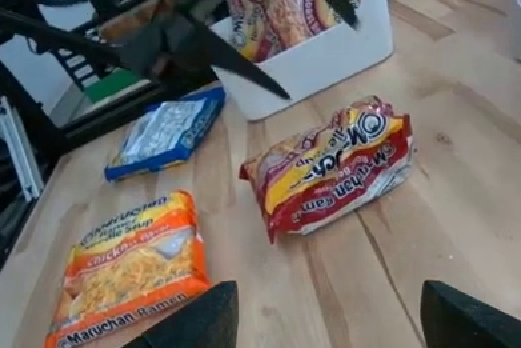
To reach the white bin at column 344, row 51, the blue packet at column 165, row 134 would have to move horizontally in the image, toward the right.
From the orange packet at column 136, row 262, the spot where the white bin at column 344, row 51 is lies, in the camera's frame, 0.166m to the right, 0.205m up and 0.122m forward.
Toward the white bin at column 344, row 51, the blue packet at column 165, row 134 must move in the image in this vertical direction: up.
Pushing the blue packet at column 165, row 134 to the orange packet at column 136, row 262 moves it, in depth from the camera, closer
